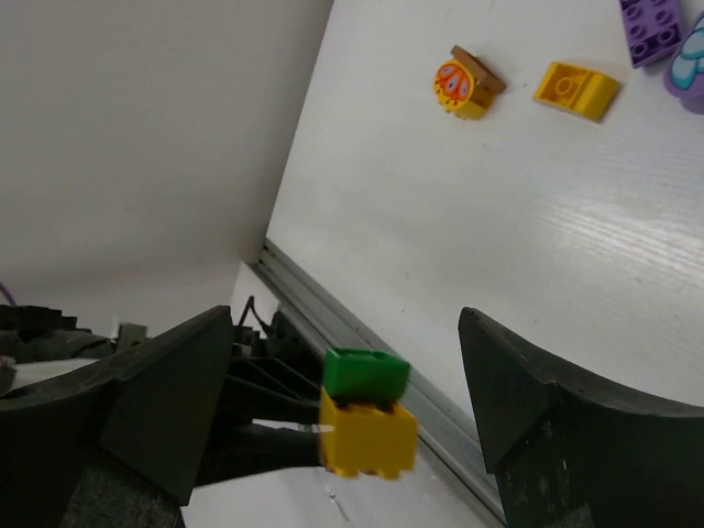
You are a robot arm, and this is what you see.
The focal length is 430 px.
Applying a synthetic depth-of-field filter focused right near the lens, which would lose more detail, the green brick at (360, 376) or the purple brick at (651, 21)? -> The purple brick
If the image is cropped to the columns between its right edge and the green brick at (360, 376)'s center, is the purple brick at (651, 21)'s center inside the crop? -> Yes
Suppose a person claims the green brick at (360, 376) is closer to the lens than the purple brick at (651, 21). Is that person right or wrong? -> Right
Which way, left or right, would the green brick at (360, 376) travel in the picture if someone kicked it straight away from the purple brick at (651, 21)? -> Left
